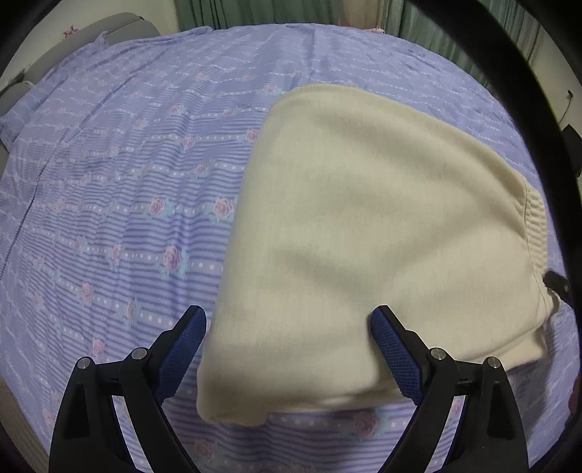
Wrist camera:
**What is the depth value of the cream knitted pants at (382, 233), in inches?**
5 inches.

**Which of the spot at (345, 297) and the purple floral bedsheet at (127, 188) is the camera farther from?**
The purple floral bedsheet at (127, 188).

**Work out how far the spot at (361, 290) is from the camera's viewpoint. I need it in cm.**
12 centimetres.

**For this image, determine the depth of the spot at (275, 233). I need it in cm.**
12 centimetres.

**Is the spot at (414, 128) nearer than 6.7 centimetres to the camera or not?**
Nope.

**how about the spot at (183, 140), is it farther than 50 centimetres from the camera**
Nope.

